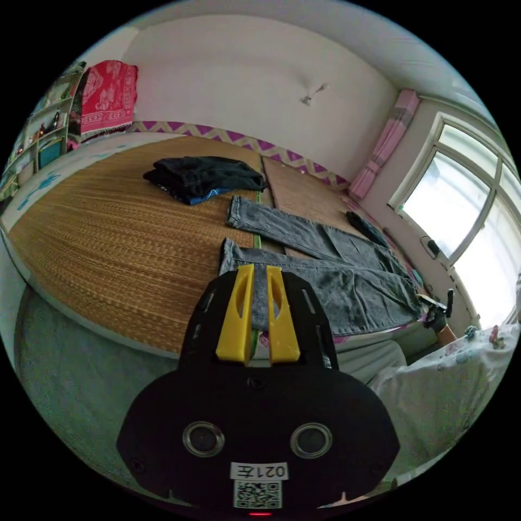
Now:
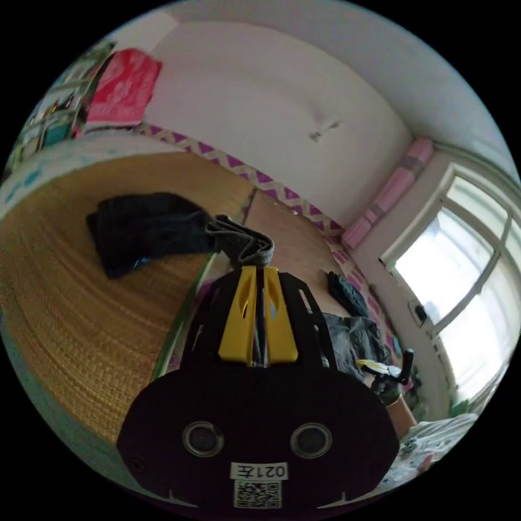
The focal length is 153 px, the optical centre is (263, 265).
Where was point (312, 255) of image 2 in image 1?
[328, 201]
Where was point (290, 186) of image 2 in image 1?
[292, 149]
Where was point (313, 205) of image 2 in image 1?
[317, 163]
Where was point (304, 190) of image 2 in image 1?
[305, 151]
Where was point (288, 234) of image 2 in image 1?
[304, 186]
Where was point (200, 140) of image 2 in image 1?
[197, 123]
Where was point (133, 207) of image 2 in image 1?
[187, 161]
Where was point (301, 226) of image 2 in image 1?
[311, 181]
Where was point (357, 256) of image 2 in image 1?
[367, 204]
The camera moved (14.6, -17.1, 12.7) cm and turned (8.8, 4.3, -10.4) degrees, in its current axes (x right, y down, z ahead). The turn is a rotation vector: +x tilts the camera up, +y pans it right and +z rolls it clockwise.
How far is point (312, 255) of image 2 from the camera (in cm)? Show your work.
Match in image 1: (328, 201)
Lens distortion: too large to triangulate
Estimated depth ≈ 105.4 cm
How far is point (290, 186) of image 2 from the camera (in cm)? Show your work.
Match in image 1: (292, 149)
Lens distortion: too large to triangulate
Estimated depth ≈ 171.7 cm
